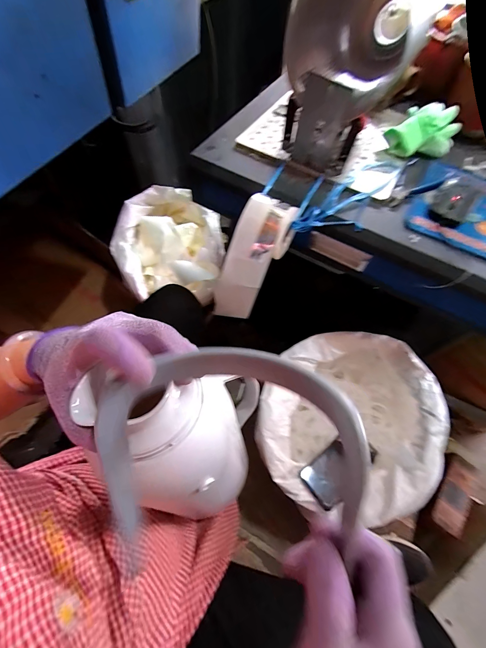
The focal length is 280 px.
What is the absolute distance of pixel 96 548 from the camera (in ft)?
1.033

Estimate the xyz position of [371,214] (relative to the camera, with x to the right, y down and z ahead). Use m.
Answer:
(0.208, -0.177, 0.450)

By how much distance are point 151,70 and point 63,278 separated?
0.755 meters

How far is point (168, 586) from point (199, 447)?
249mm

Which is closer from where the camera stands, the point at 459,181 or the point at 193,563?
the point at 193,563

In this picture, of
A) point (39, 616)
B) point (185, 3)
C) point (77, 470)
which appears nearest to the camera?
point (39, 616)

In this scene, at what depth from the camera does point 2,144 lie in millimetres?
383

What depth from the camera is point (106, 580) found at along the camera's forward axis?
0.304 meters

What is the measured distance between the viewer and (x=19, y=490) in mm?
243

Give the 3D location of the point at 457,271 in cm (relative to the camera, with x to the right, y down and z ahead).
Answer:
(32.1, -7.9, 41.5)

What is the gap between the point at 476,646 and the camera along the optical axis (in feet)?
2.164

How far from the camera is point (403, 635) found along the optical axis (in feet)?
0.504

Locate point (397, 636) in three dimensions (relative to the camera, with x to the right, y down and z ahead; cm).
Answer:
(8.6, 17.3, 15.3)

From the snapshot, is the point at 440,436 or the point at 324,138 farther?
the point at 440,436

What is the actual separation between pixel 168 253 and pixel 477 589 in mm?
1147

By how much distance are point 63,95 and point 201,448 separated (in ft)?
1.734

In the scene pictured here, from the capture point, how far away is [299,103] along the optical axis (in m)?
0.426

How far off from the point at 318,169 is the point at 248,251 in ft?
0.648

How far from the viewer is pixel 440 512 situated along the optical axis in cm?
82.2

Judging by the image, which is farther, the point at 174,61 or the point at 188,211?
the point at 188,211

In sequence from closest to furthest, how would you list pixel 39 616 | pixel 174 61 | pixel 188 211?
pixel 39 616 < pixel 174 61 < pixel 188 211

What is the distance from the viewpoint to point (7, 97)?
0.354 meters

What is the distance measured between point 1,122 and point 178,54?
1.305 feet
